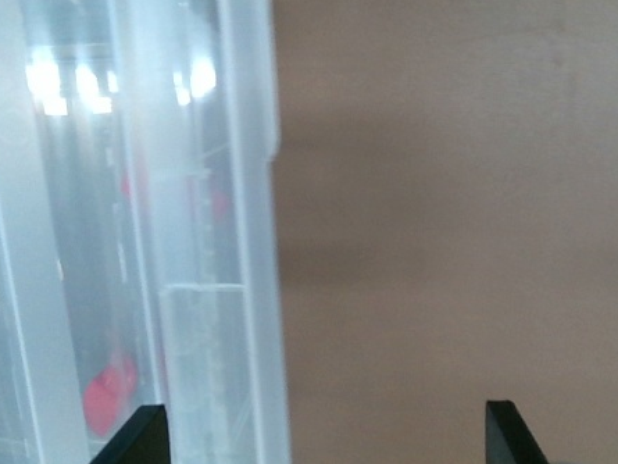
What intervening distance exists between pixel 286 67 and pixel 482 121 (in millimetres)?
137

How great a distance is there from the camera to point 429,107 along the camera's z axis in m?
0.35

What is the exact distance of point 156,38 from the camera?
31.0 cm

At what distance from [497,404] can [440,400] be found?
0.28m

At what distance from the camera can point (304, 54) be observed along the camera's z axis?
36.1 centimetres

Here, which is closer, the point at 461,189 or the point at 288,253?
the point at 461,189

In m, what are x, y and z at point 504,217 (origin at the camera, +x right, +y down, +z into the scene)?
(0.136, -0.010, 0.361)

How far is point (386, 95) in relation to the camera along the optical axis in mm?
357

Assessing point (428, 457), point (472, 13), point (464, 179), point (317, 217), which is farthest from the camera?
point (428, 457)

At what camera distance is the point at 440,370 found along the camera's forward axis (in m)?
0.40

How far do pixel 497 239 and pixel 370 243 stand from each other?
3.54 inches

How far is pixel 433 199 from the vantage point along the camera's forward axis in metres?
0.37

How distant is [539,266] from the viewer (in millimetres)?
364

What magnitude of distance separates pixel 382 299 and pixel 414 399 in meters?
0.08

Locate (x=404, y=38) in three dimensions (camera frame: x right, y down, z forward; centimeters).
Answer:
(6.3, -12.8, 34.6)

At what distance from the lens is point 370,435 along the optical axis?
1.383ft

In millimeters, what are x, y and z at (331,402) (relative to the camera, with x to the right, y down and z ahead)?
(18, 132, 421)

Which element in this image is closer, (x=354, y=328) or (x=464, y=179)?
(x=464, y=179)

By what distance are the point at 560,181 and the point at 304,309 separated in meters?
0.20

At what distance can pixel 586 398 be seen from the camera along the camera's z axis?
0.38 m

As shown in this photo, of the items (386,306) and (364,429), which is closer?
(386,306)

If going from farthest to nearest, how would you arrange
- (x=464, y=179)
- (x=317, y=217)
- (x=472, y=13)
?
(x=317, y=217) > (x=464, y=179) > (x=472, y=13)

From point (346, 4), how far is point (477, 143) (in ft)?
0.41
